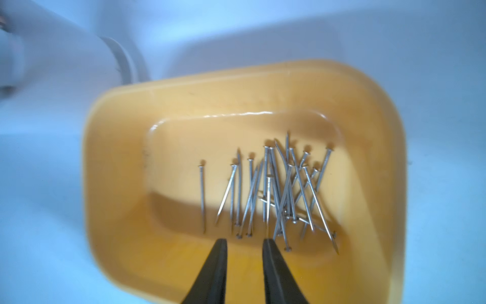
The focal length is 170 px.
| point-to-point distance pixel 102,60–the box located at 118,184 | 12 centimeters |
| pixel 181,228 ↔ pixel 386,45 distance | 26 centimeters |
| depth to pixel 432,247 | 14 centimeters |
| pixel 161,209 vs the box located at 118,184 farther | pixel 161,209 |
